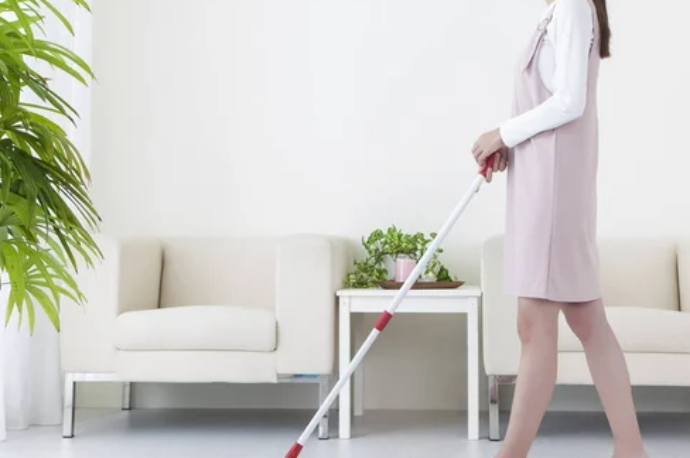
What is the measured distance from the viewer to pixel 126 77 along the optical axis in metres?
4.35

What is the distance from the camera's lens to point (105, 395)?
13.9ft

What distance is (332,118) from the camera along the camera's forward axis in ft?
14.1

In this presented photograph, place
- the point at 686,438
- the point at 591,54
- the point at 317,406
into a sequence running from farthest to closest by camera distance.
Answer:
the point at 317,406 → the point at 686,438 → the point at 591,54

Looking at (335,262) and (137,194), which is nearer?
(335,262)

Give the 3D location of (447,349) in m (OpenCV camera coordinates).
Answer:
(0.42, 0.50, 4.15)

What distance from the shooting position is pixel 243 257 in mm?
4082

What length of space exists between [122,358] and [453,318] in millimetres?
1425

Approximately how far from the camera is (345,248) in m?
3.89

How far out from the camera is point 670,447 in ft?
10.6

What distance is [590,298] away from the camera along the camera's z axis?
8.05 ft

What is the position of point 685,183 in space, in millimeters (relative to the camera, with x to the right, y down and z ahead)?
(1383, -187, 4144)

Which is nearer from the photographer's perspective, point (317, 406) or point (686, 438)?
point (686, 438)

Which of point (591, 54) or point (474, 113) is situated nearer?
point (591, 54)

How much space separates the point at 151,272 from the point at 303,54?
116cm

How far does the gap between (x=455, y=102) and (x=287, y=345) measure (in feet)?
4.73

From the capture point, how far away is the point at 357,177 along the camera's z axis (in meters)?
4.27

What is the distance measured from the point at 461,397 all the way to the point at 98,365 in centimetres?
152

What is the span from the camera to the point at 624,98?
418 cm

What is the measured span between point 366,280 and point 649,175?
4.24ft

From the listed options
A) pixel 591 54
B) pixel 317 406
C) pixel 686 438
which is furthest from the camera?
pixel 317 406

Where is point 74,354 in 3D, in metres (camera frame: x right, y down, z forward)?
(-0.93, 0.43, 3.43)

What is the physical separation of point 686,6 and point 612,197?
84cm
